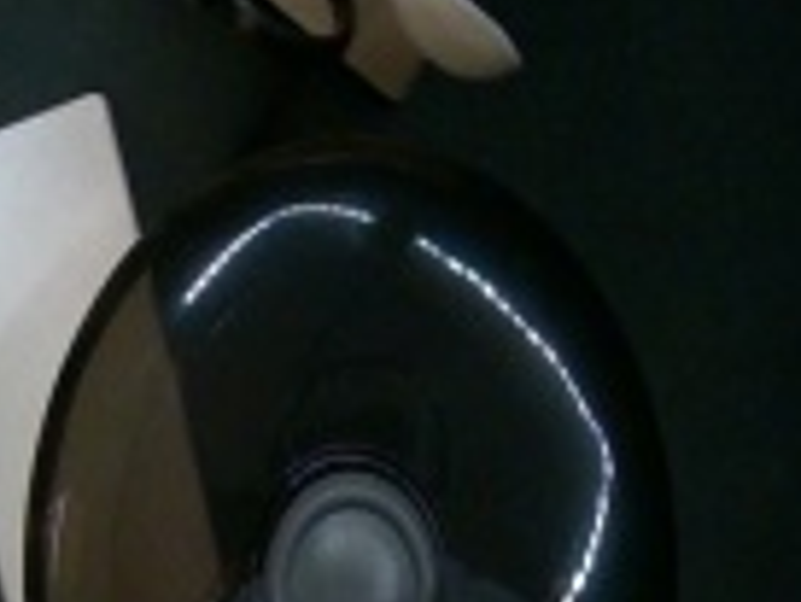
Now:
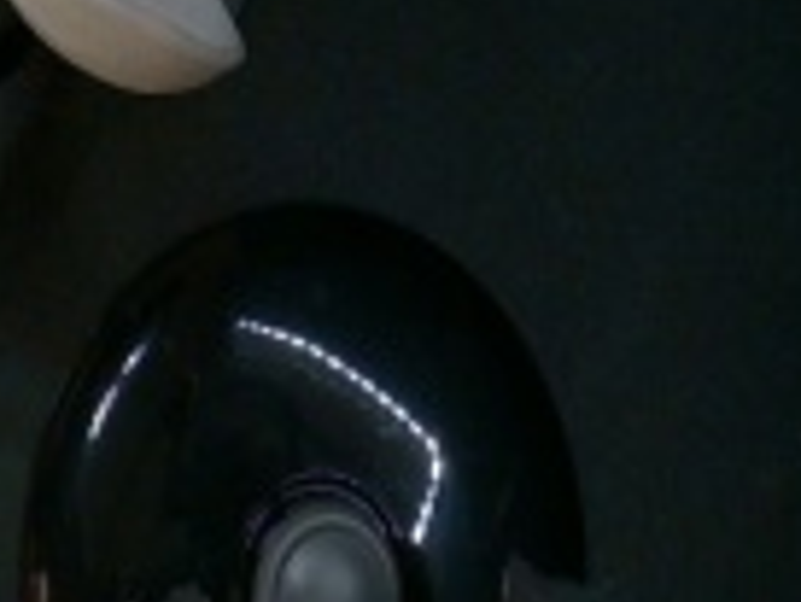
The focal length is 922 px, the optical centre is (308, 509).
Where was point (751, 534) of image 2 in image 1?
[763, 506]
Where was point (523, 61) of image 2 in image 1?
[614, 144]
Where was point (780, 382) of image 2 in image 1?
[787, 398]
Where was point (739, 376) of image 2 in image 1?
[758, 390]
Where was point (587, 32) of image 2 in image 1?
[660, 130]
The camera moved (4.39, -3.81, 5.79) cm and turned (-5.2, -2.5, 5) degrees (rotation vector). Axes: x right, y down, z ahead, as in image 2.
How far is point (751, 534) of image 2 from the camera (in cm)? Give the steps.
Same point in image 1: (763, 506)
Lens distortion: small
Without the rotation = (763, 506) rotated by (5.2, 2.5, -5) degrees = (812, 378)
Parallax in y = 378 - 534 = -156 px
Pixels from centre = 378 - 509 = -131 px
Depth = (focal length * move down - pixels from centre * move ahead) / parallax = (922 * (-3.81) - (-131) * 5.79) / (-156) = (-3512.82 - (-758.49)) / (-156) = -2754.33 / (-156) = 17.7 cm
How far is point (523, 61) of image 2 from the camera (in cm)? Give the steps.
Same point in image 1: (614, 144)
Lens distortion: small, but non-square pixels can throw off triangulation
Estimated depth: about 18.0 cm
